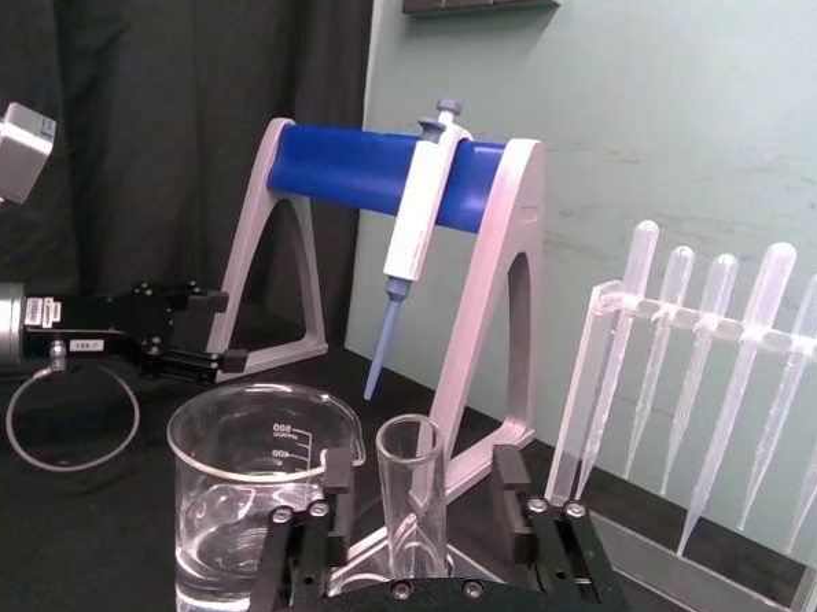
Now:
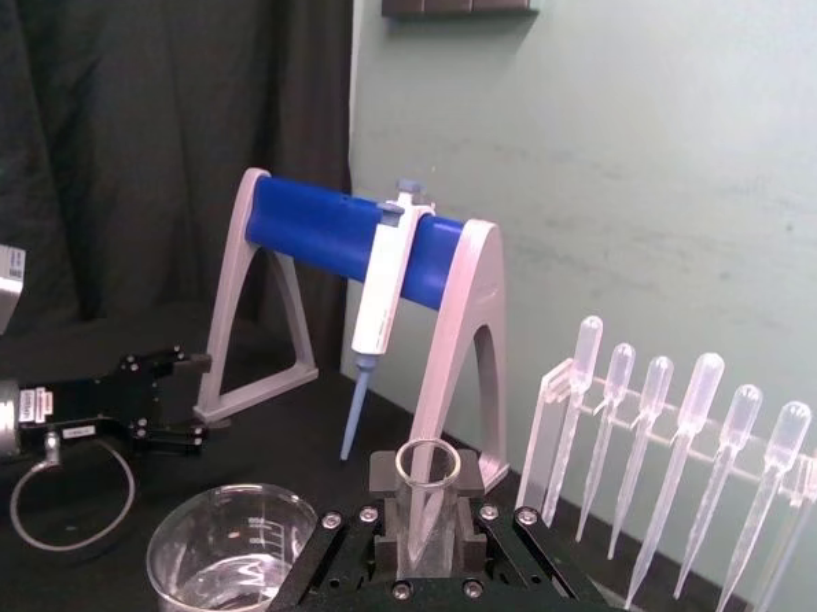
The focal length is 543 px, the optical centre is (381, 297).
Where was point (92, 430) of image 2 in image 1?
[101, 345]
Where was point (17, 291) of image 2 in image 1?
[43, 156]
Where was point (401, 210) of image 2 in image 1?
[443, 126]
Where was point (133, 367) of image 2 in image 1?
[148, 292]
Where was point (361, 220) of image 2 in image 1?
[396, 151]
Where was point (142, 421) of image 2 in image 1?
[155, 339]
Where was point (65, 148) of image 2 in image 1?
[81, 113]
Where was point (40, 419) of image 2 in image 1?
[47, 324]
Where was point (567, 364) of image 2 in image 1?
[614, 283]
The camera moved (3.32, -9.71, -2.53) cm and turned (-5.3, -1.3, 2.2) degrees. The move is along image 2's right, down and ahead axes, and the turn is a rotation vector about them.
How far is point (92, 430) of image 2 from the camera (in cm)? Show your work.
Match in image 1: (101, 345)
Lens distortion: small
Without the rotation = (101, 345) rotated by (5.3, 1.3, -2.2) degrees = (119, 305)
Disparity in y = 305 - 430 = -125 px
Pixels from centre = 305 - 297 = 8 px
Depth = (focal length × move down - pixels from centre × move ahead) / disparity = (543 × (-9.71) - 8 × (-2.53)) / (-125) = (-5272.53 - (-20.24)) / (-125) = -5252.29 / (-125) = 42.0 cm
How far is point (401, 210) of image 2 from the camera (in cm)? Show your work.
Match in image 1: (443, 126)
Lens distortion: small
Without the rotation = (443, 126) rotated by (5.3, 1.3, -2.2) degrees = (450, 66)
Disparity in y = 66 - 210 = -144 px
Pixels from centre = 66 - 297 = -231 px
Depth = (focal length × move down - pixels from centre × move ahead) / disparity = (543 × (-9.71) - (-231) × (-2.53)) / (-144) = (-5272.53 - 584.43) / (-144) = -5856.96 / (-144) = 40.7 cm
